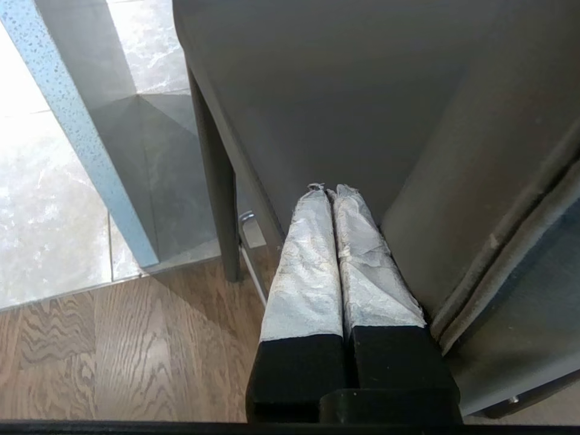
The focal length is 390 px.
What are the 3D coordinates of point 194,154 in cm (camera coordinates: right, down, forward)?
(-25.4, -16.8, 105.4)

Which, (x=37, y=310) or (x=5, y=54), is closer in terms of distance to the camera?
(x=37, y=310)

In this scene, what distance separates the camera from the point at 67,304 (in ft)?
2.601

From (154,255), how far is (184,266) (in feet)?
0.224

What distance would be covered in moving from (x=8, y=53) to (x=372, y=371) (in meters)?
1.616

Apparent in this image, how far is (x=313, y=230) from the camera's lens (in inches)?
4.32

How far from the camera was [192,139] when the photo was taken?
108.9 centimetres

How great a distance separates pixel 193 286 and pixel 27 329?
0.325m

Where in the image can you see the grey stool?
(344, 91)

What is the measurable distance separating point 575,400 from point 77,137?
95.1cm

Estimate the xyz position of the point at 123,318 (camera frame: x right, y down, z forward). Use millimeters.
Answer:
(-333, 203, 782)

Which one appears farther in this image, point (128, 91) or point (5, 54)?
point (5, 54)

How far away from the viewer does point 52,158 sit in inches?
40.17

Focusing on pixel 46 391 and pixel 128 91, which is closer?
pixel 46 391

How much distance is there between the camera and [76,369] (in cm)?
72.4

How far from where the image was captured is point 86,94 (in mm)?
536

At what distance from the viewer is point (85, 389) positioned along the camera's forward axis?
2.311ft

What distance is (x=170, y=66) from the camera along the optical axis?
127.3cm
